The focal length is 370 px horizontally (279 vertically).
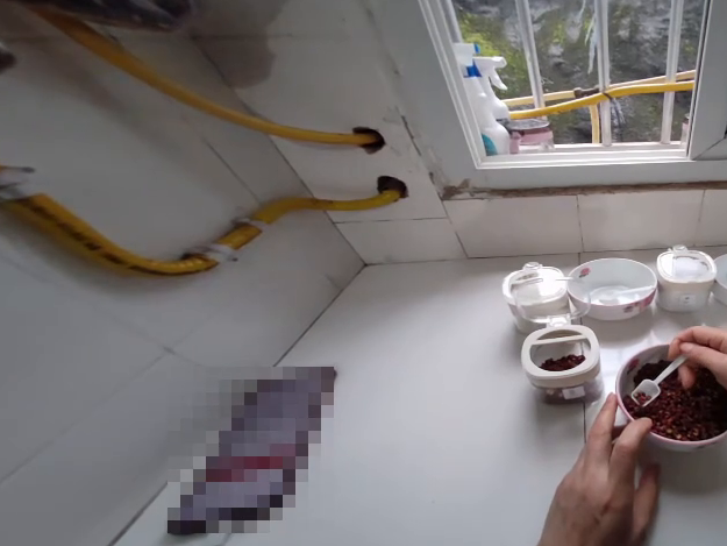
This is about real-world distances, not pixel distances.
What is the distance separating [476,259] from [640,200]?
0.312 meters

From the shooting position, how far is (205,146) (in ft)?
1.837

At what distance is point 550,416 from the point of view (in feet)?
1.193

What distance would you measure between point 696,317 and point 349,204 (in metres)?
0.526

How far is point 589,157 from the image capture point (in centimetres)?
48.4

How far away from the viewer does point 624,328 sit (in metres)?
0.417

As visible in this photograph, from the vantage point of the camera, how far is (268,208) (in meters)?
0.591

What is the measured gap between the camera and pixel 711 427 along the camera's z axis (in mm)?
239

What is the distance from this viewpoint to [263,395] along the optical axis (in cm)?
48.3

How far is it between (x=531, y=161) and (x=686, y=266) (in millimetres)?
319

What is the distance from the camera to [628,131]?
582.4 centimetres

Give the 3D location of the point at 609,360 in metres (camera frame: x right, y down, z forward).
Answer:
(0.251, 0.152, 0.397)

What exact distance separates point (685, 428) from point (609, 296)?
235mm

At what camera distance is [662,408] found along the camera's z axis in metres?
0.281

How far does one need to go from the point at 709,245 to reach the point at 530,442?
1.521 ft

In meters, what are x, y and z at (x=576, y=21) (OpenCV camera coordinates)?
(3.218, -6.487, 5.966)

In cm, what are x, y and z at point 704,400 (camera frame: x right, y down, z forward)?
(26.4, 16.7, 25.3)
